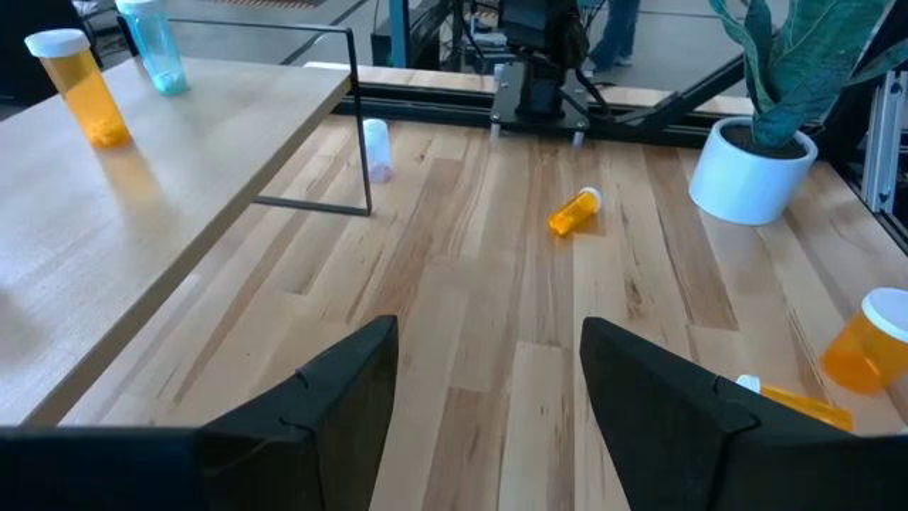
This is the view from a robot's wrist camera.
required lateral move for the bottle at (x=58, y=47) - Left
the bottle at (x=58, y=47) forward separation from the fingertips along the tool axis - 176 millimetres
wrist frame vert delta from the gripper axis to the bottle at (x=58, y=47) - Up 79 millimetres
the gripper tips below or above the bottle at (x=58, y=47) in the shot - Below
